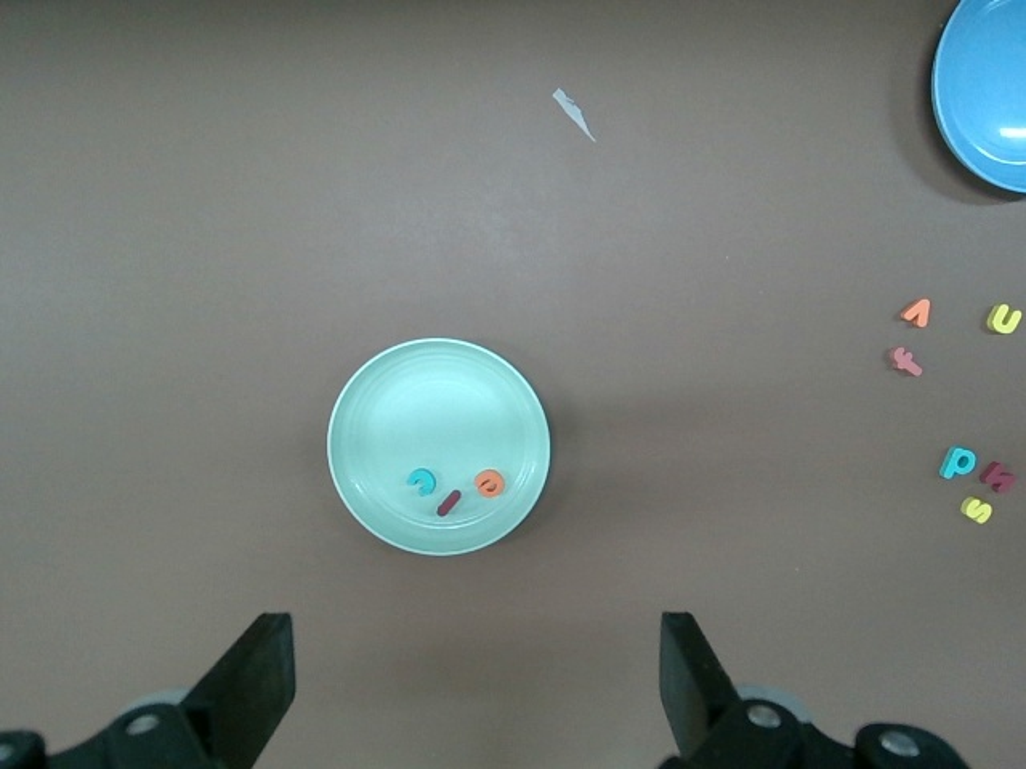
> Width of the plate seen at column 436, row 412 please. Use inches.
7.7 inches.
